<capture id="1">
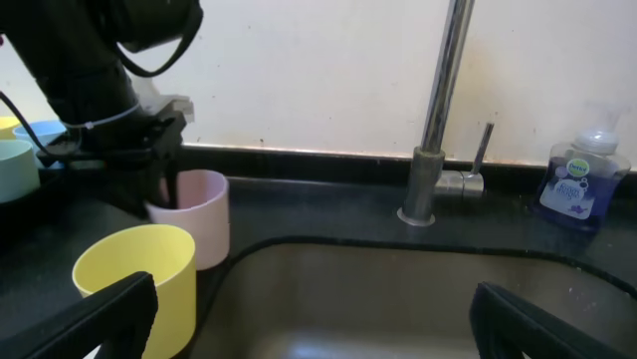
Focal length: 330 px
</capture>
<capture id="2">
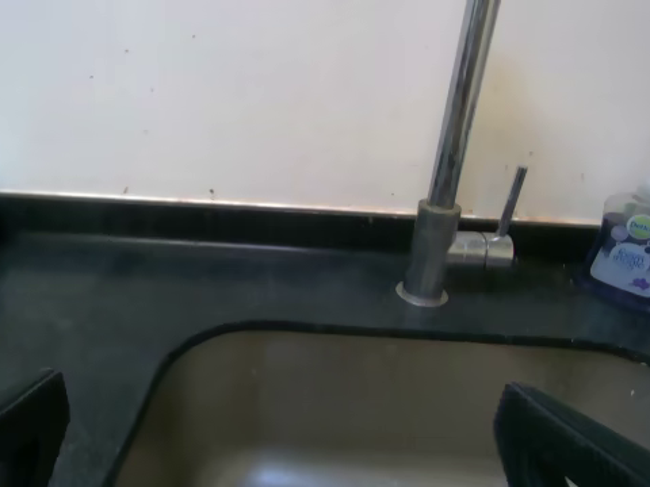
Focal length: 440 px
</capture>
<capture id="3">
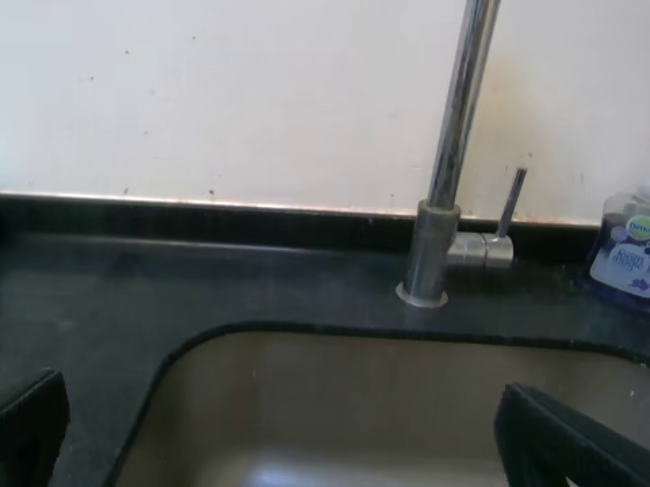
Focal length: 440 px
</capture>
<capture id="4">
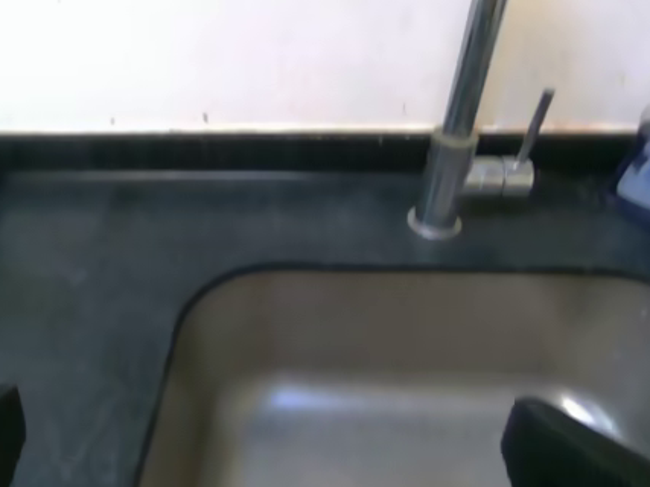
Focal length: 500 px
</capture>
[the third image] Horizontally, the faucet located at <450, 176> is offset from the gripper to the right.
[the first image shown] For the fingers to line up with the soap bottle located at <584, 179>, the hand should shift 30.0 cm to the right.
